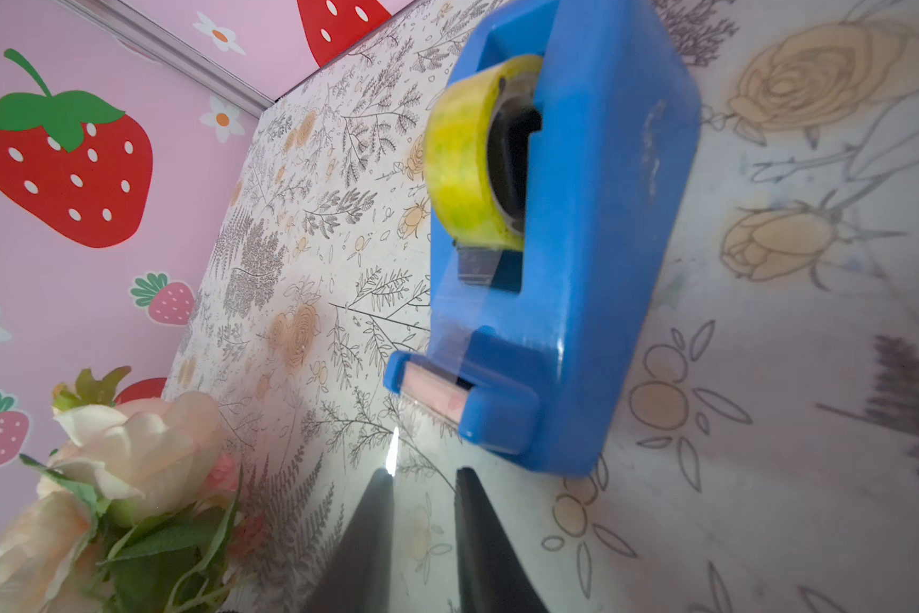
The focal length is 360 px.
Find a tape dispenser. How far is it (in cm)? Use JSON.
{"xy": [564, 123], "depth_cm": 7.7}
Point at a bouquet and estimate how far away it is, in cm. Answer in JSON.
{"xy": [117, 543], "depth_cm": 15.5}
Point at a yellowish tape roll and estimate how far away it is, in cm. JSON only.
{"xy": [475, 220], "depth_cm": 8.5}
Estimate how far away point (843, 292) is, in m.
0.074
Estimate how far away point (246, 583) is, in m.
0.210
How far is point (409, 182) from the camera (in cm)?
20.2
